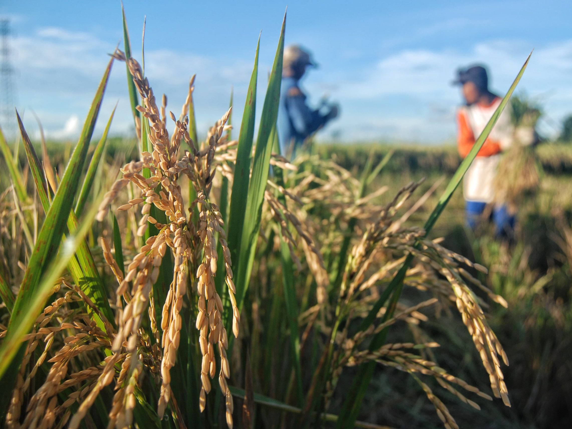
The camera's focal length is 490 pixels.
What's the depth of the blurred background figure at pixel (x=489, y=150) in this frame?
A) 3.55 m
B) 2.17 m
A
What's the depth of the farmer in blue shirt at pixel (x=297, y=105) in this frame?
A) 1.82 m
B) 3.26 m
B
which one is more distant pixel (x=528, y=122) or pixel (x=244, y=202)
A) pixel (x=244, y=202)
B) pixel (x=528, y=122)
B
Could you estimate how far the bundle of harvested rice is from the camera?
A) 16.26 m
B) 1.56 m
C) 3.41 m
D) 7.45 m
C
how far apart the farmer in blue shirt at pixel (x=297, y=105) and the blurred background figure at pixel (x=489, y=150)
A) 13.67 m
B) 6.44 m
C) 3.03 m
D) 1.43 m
D
